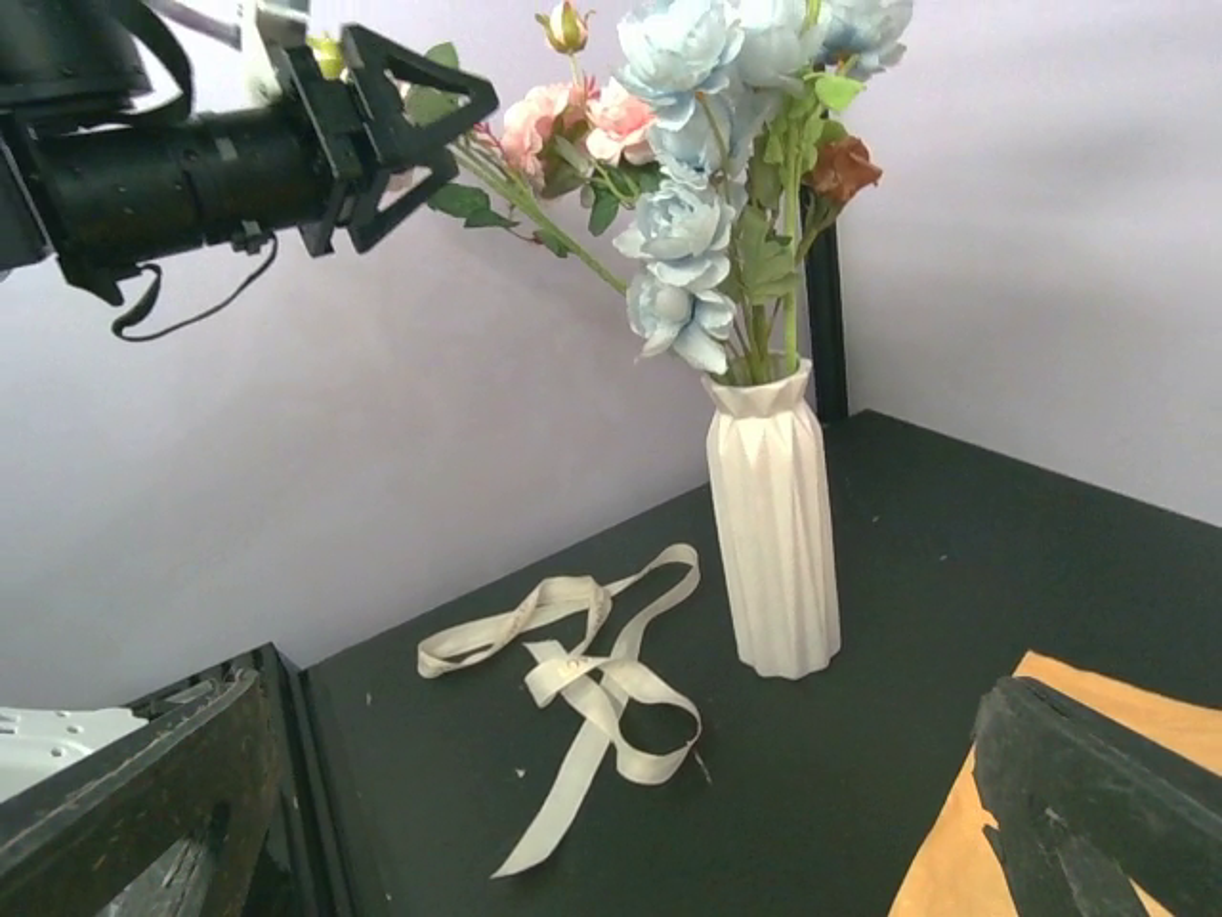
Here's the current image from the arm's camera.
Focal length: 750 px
From this photo, how wide is the vase? Measure in centimetres. No need to be exact. Number only.
8
What's the depth of the vase in this frame? Measure in centimetres. No need to be exact. Number only.
48
Out of the ribbon and the paper at (957,877), which is closer in?
paper
